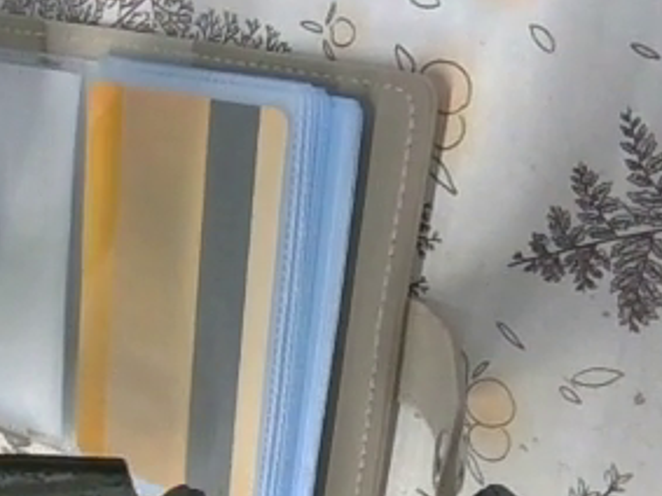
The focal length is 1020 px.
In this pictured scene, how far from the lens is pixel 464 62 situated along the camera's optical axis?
0.627 feet

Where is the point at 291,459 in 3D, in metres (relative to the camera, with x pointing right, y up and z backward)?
(-0.008, -0.043, -0.203)

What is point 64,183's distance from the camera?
0.247m

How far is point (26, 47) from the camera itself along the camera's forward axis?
0.250 meters

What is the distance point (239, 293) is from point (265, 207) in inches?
0.73

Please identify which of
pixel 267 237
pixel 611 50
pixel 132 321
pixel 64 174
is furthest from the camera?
pixel 64 174

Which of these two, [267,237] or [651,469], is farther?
[267,237]

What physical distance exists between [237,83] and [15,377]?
0.361 feet

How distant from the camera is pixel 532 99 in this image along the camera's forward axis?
0.185 metres

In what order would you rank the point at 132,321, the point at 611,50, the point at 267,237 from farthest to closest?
the point at 132,321 → the point at 267,237 → the point at 611,50

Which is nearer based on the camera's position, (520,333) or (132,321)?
(520,333)

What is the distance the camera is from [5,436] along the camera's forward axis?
0.884 feet

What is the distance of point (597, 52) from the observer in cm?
17.8

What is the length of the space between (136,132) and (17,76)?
5.4cm

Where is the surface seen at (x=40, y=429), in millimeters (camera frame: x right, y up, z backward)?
(-76, -48, -261)

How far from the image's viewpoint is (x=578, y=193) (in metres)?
0.181

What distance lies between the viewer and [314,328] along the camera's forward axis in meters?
0.198

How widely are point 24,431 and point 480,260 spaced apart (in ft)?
0.456

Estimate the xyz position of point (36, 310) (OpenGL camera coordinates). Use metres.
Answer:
(-0.075, -0.016, -0.257)

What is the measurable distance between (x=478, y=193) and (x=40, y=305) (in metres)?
0.122

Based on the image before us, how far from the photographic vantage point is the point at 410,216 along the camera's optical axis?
0.198 metres

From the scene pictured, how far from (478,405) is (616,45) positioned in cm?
7.0
